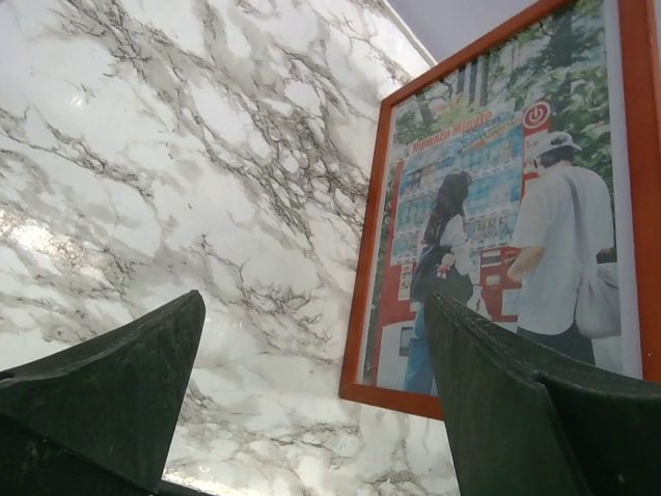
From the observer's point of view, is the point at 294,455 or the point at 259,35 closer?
the point at 294,455

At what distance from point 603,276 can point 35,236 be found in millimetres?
457

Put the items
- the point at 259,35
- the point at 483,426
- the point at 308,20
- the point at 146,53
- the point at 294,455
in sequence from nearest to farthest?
the point at 483,426, the point at 146,53, the point at 294,455, the point at 259,35, the point at 308,20

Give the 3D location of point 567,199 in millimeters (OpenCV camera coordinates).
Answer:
(205, -42, 348)

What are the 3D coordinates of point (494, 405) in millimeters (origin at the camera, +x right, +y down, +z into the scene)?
(36, 35, 88)

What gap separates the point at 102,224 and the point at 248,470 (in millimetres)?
285

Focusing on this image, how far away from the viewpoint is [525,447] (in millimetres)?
75

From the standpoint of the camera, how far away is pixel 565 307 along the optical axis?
0.318 meters

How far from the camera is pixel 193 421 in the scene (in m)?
0.393

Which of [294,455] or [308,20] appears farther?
[308,20]

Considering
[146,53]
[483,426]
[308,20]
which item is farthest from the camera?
[308,20]

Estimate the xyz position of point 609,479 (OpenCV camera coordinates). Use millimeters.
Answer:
(40, 33, 57)

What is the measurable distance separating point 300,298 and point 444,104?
304 mm

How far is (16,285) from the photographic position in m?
0.326

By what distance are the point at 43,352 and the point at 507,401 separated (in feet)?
1.221

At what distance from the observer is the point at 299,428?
0.460m

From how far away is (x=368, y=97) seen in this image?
60.3 centimetres

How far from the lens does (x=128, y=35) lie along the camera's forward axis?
0.406 metres

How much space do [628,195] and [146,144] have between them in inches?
16.85

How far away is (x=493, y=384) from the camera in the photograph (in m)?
0.089

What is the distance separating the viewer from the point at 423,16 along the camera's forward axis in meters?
0.664

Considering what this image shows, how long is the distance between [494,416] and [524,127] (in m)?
0.392

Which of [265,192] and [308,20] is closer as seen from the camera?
[265,192]
